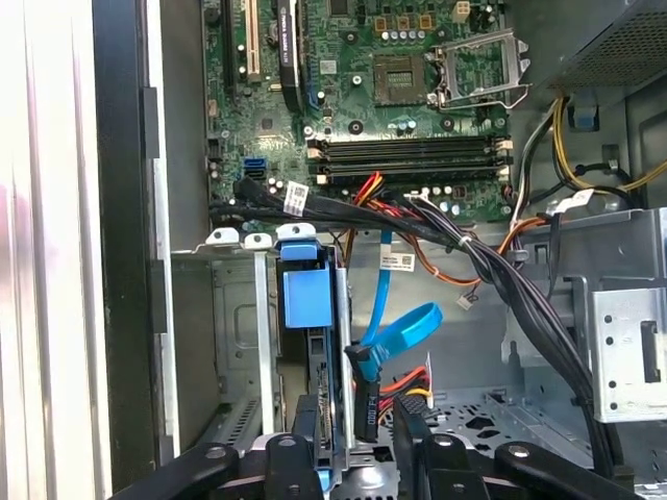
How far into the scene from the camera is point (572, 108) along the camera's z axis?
34.8cm

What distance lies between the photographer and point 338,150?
327 mm

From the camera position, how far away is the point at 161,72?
0.184 meters

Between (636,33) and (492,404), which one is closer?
(636,33)

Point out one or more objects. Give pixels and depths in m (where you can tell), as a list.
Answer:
- disk (305, 296): 0.192 m
- blue flat cable (412, 324)

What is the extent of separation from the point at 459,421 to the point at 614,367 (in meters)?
0.141

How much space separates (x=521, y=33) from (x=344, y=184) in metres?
0.181

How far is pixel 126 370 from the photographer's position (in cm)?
17.3

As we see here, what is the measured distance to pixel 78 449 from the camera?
1.130ft

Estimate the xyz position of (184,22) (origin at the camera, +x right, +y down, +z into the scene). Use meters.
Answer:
(-0.101, -0.160, 0.282)

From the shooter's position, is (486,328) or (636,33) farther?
(486,328)

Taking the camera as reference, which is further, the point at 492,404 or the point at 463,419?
the point at 492,404

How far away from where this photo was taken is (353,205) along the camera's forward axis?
258 mm

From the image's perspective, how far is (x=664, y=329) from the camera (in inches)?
7.45

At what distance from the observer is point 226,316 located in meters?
0.343

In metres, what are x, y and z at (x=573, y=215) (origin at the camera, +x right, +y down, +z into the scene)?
(0.151, -0.025, 0.255)

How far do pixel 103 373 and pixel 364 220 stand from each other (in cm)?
25.9

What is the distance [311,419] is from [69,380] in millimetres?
308
